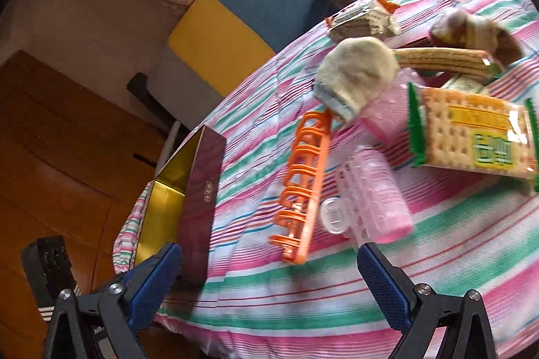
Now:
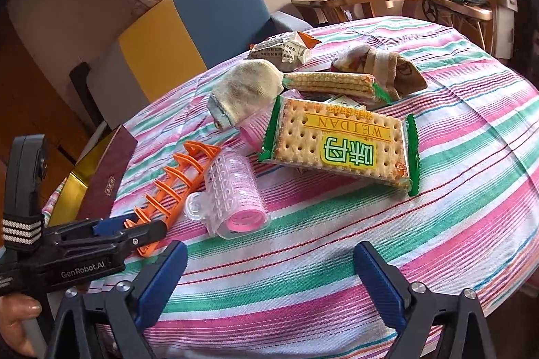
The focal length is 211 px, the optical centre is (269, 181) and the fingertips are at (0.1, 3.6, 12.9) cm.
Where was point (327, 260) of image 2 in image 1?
[474, 267]
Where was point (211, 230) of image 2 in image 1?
[356, 240]
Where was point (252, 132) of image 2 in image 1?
[381, 125]
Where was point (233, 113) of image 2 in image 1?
[354, 103]
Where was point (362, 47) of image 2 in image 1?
[459, 14]
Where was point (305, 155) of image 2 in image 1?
[459, 158]
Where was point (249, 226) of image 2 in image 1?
[399, 234]
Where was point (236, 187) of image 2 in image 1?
[386, 197]
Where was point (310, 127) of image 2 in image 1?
[456, 123]
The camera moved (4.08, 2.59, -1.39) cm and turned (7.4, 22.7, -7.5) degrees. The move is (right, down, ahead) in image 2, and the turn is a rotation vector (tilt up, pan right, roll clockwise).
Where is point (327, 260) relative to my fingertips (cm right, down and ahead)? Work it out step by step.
Same point in image 1: (474, 267)
Lens distortion: too large to triangulate
Estimated depth ≈ 11.6 cm
Right of the camera ≈ 3.5 cm
Down from the camera ≈ 4.7 cm
From the fingertips = (right, down, depth) − fingertips = (3.5, 4.7, 11.6) − (0.1, 3.6, 12.9) = (3.4, 1.1, -1.3) cm
Between the fingers? maybe
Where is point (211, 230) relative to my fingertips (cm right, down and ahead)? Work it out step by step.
Same point in image 1: (356, 240)
Lens distortion: too large to triangulate
Estimated depth ≈ 13.8 cm
Right of the camera ≈ -3.9 cm
Down from the camera ≈ 3.4 cm
From the fingertips = (right, down, depth) − fingertips = (-3.9, 3.4, 13.8) − (0.1, 3.6, 12.9) = (-4.0, -0.2, 0.9) cm
Between the fingers? maybe
